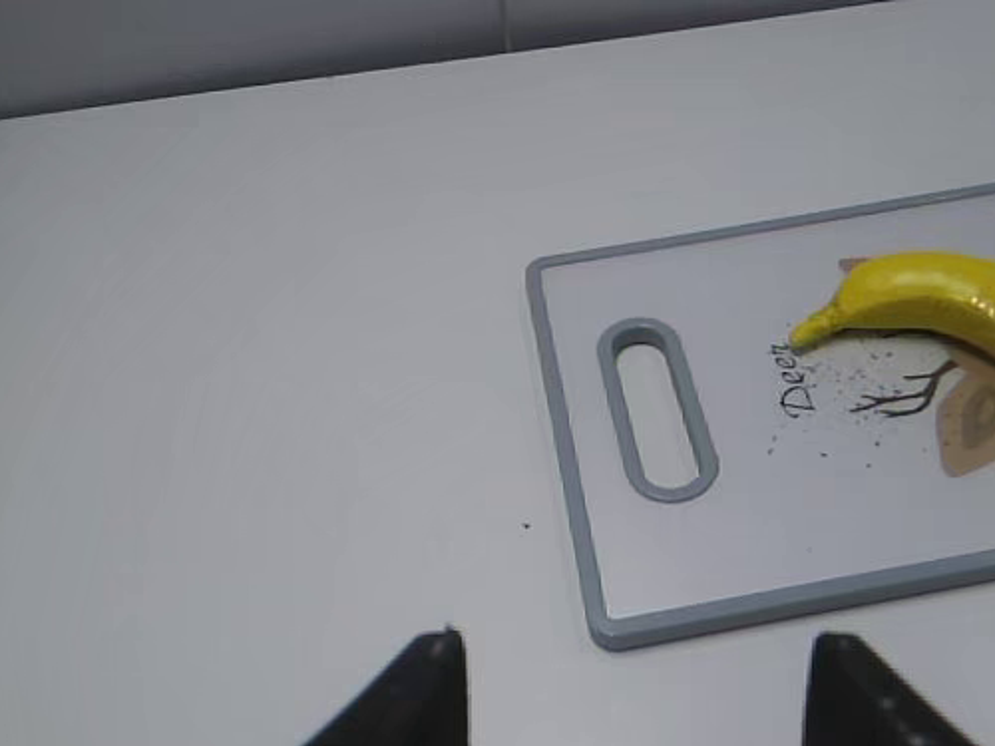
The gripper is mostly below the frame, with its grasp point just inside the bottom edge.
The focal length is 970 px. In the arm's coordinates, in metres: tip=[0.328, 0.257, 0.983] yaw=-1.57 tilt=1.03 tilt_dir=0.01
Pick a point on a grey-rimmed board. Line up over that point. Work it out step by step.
Grey-rimmed board: at (574, 478)
Going straight down, the gripper lands: below the picture
Error right in the picture ~ -0.025 m
Error up in the picture ~ 0.203 m
Picture right, in the arm's axes = (cos(yaw), sin(yaw)) = (cos(-1.57), sin(-1.57)) = (0.001, -1.000)
Picture up, in the arm's axes = (-sin(yaw), cos(yaw)) = (1.000, 0.001)
Move = error right * picture right + error up * picture up = -0.025 * (0.001, -1.000) + 0.203 * (1.000, 0.001) = (0.203, 0.025) m
Target = tip + move = (0.328, 0.257) + (0.203, 0.025) = (0.531, 0.282) m
Length of the move = sqrt(0.203**2 + 0.025**2) = 0.205 m
Lined up before moving (within 0.02 m)? 0.205 >= 0.02, so no
